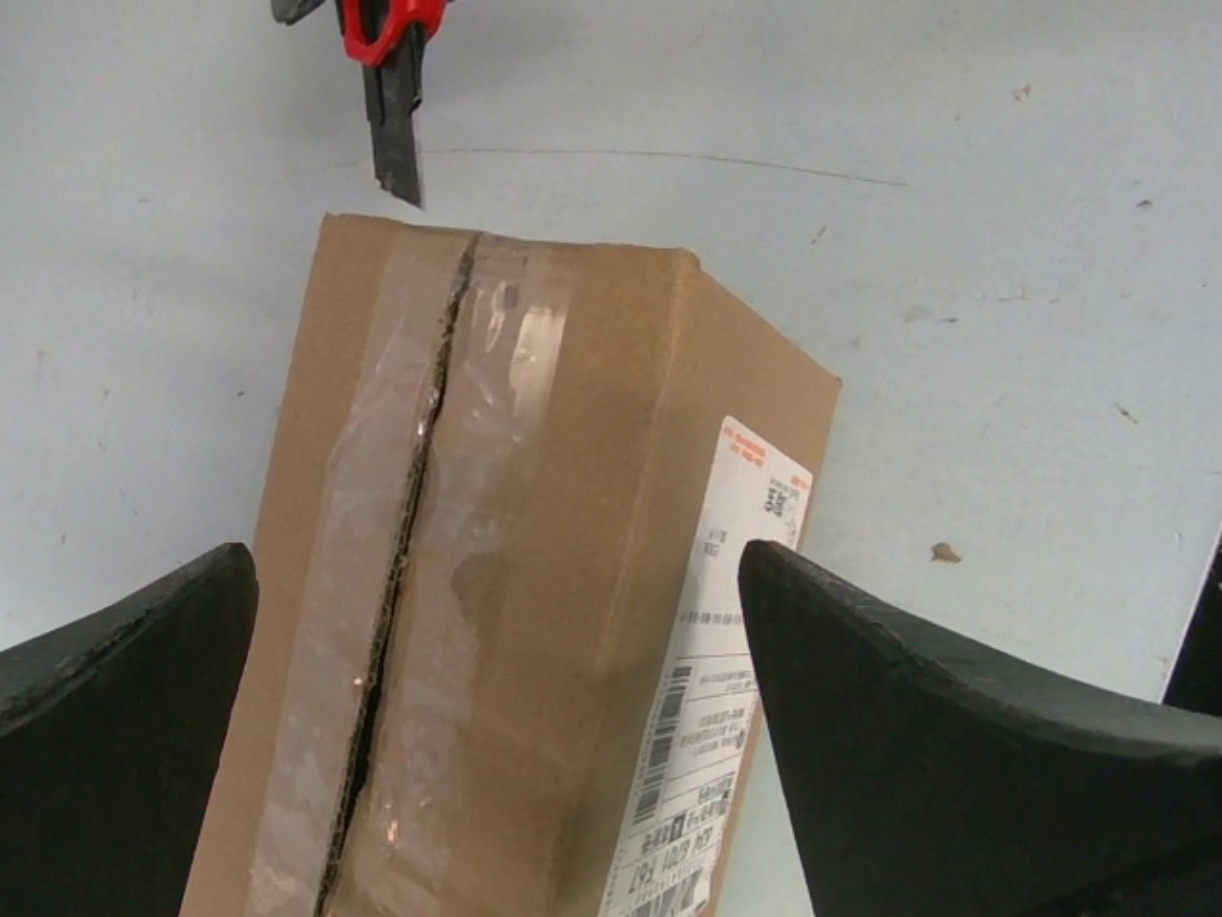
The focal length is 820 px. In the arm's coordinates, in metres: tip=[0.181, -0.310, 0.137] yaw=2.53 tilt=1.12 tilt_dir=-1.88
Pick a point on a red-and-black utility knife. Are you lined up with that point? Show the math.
Red-and-black utility knife: pixel (394, 48)
Where the gripper would land if it went straight down: (518, 559)
Gap right in the image ≈ -0.032 m
Gap up in the image ≈ 0.118 m
Image right, in the arm's axes = (cos(yaw), sin(yaw)) = (cos(2.53), sin(2.53)) = (-0.819, 0.574)
Image up, in the arm's axes = (-sin(yaw), cos(yaw)) = (-0.574, -0.819)
Move = gap right · image right + gap up · image up = -0.032 · (-0.819, 0.574) + 0.118 · (-0.574, -0.819) = (-0.042, -0.115) m
New position = tip + move = (0.181, -0.310) + (-0.042, -0.115) = (0.139, -0.425) m
Length of the move = √((-0.042)² + (-0.115)²) = 0.122 m
Lined up (within 0.02 m)? 0.122 ≥ 0.02, so no
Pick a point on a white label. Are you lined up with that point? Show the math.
White label: pixel (758, 486)
Where the gripper would land if it went straight down: (518, 559)
Gap right in the image ≈ 0.032 m
Gap up in the image ≈ 0.017 m
Image right, in the arm's axes = (cos(yaw), sin(yaw)) = (cos(2.53), sin(2.53)) = (-0.819, 0.574)
Image up, in the arm's axes = (-sin(yaw), cos(yaw)) = (-0.574, -0.819)
Move = gap right · image right + gap up · image up = 0.032 · (-0.819, 0.574) + 0.017 · (-0.574, -0.819) = (-0.036, 0.004) m
New position = tip + move = (0.181, -0.310) + (-0.036, 0.004) = (0.145, -0.306) m
Length of the move = √((-0.036)² + 0.004²) = 0.036 m
Lined up (within 0.02 m)? 0.036 ≥ 0.02, so no
